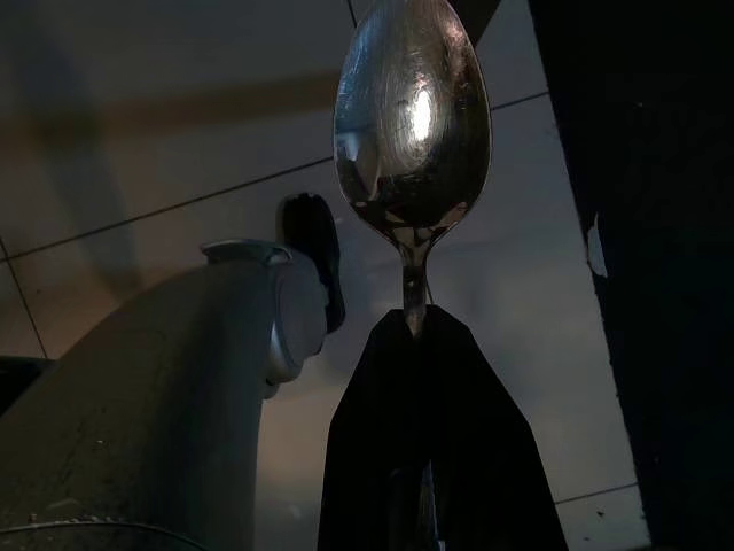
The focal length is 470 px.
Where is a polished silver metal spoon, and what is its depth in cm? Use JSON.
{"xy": [412, 121], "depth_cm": 10.7}
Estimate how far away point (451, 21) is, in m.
0.10
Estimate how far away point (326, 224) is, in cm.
63.9
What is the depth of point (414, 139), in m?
0.11
